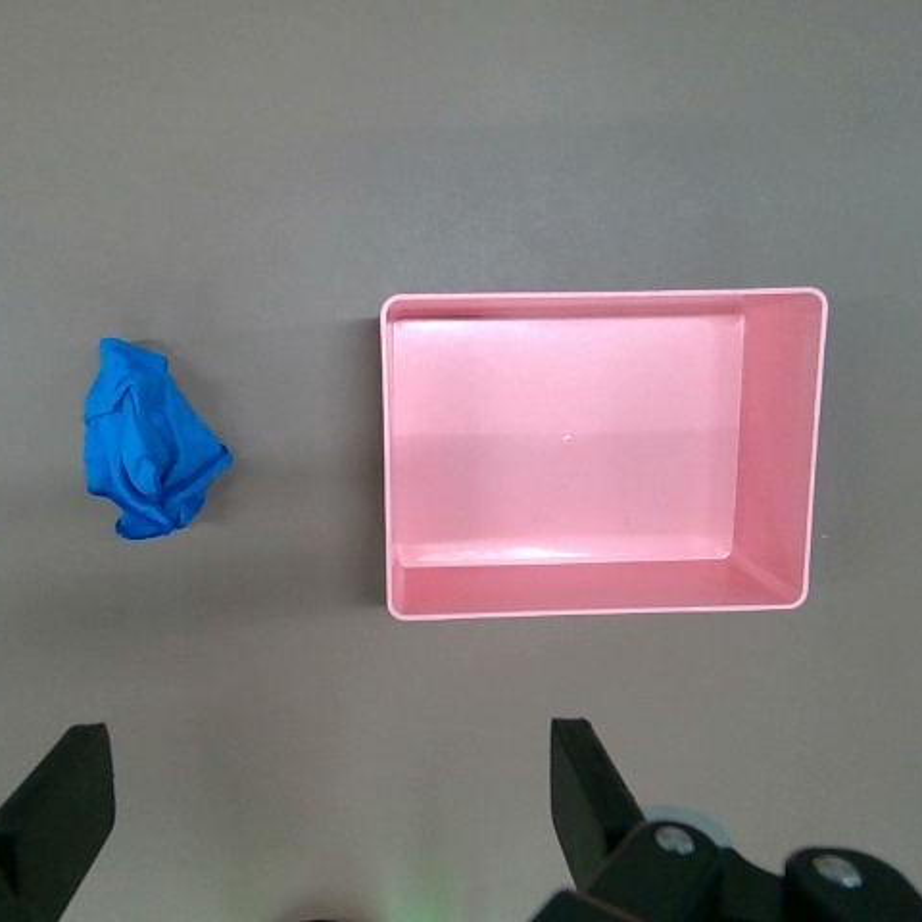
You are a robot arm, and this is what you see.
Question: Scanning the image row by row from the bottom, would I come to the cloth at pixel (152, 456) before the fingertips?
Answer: No.

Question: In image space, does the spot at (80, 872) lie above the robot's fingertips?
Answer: No.

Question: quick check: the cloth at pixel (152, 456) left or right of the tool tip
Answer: I'd say left.

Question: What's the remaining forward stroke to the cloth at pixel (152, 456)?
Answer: Approx. 41.7 centimetres.

